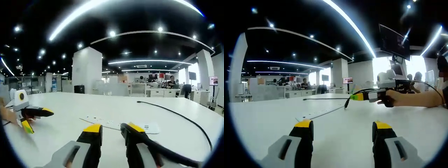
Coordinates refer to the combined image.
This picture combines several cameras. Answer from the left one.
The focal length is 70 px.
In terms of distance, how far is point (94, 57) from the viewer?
9.642 feet

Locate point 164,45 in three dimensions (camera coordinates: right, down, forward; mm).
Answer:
(2554, -2192, 2540)

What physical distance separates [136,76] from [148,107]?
532.8cm

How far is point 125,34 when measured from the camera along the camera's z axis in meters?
2.004

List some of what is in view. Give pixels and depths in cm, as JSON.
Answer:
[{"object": "power strip", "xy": [152, 128], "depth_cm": 19.1}]

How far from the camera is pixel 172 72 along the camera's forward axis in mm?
4983

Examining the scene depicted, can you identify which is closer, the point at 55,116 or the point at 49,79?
the point at 55,116

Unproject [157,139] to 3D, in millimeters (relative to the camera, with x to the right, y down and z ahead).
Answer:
(118, 133, 136)

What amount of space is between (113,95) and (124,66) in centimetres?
459.3

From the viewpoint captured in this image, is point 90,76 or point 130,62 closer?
point 90,76

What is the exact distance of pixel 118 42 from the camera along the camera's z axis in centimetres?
300.5

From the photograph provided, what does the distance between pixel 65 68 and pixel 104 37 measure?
4.522 m

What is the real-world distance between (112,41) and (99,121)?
359.1cm

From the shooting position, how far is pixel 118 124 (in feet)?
0.804

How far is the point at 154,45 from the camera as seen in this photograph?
9.503 ft

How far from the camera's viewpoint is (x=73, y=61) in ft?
9.630

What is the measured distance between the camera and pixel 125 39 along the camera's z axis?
2798 mm

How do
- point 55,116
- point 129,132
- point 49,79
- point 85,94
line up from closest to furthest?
point 129,132 < point 55,116 < point 85,94 < point 49,79
